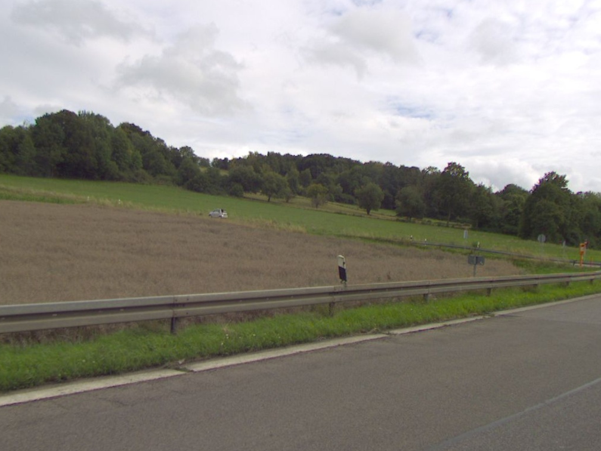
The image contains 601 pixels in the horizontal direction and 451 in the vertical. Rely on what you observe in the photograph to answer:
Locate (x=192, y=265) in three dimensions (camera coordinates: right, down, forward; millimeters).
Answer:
(-5925, 2074, 31951)

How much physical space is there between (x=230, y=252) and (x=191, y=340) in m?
34.4

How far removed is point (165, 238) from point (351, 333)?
1435 inches

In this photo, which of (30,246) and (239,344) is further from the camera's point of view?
(30,246)

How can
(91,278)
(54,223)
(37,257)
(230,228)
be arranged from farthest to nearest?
(230,228), (54,223), (37,257), (91,278)

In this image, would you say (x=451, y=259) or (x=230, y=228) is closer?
(x=451, y=259)

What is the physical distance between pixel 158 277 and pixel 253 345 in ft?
56.4

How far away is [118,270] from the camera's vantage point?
85.5ft

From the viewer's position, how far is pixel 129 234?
151ft

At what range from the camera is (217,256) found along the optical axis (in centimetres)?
3860

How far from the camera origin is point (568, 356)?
9328 mm

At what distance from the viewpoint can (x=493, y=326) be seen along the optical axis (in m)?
12.3

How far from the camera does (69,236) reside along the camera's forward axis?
3847 cm

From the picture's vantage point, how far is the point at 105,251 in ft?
112

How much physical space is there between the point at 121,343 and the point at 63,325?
81 centimetres

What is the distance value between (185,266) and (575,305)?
19100 mm

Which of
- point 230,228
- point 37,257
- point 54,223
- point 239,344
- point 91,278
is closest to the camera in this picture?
point 239,344

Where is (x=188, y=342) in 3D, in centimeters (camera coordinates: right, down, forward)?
(-154, 153, 791)

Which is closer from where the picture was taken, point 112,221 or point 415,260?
point 415,260

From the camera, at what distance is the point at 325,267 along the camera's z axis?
37685 millimetres

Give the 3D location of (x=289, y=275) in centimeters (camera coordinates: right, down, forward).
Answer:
(-63, 246, 3048)

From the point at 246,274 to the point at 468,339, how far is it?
2075cm

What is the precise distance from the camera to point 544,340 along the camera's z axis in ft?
35.8
